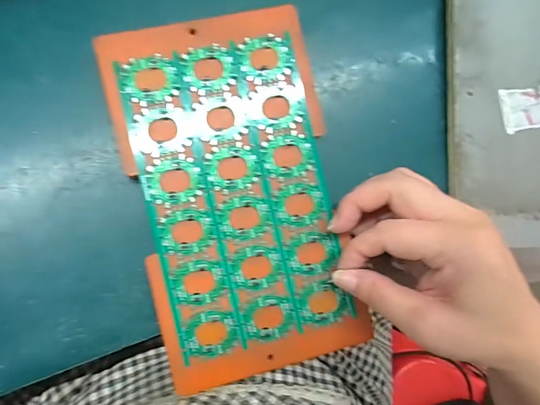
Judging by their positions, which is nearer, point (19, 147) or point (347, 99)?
point (19, 147)

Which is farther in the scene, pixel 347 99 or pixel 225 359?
pixel 347 99

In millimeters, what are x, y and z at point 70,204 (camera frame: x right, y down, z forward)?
(-134, 1, 237)

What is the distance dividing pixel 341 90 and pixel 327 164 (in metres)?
0.057

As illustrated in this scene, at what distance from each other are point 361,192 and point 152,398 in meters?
0.213

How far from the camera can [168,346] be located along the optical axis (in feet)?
0.753

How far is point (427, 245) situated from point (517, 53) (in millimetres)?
203

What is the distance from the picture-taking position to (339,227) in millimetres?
242

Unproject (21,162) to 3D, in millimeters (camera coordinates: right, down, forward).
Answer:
(-167, -27, 235)

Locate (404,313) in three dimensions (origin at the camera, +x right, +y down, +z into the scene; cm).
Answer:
(7.4, 6.2, 21.6)

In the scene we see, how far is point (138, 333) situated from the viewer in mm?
239

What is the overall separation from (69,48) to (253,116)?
0.443 feet

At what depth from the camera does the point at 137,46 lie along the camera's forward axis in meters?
0.241

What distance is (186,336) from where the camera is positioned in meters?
0.232

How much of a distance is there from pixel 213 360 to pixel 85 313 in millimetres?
90

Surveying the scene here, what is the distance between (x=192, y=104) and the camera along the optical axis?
245 mm

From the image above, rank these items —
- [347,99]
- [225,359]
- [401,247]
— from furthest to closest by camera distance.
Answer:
[347,99] > [225,359] > [401,247]

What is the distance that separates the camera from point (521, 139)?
0.305 meters

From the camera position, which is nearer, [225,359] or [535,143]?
[225,359]

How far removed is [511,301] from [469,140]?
134mm

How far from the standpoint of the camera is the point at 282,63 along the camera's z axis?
10.33 inches

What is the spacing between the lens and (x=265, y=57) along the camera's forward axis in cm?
26.0

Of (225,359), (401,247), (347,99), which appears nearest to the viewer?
(401,247)
